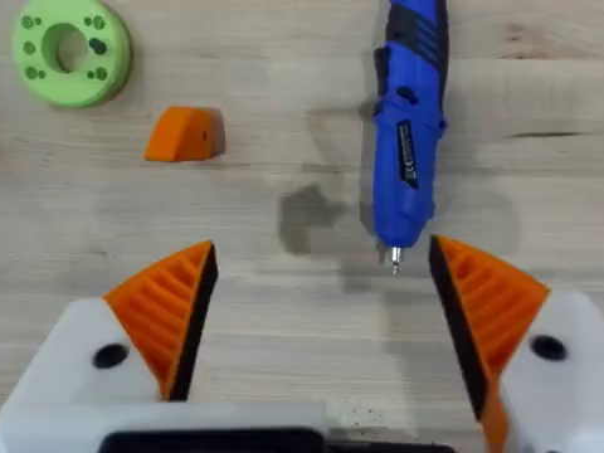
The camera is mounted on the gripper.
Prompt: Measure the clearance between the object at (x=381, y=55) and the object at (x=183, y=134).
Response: Around 0.13 m.

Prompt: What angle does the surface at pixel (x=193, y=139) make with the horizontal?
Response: Around 87 degrees.

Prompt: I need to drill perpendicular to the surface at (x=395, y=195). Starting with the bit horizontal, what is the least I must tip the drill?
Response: Around 78 degrees.

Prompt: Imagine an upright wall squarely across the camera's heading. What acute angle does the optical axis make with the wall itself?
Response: Around 12 degrees.

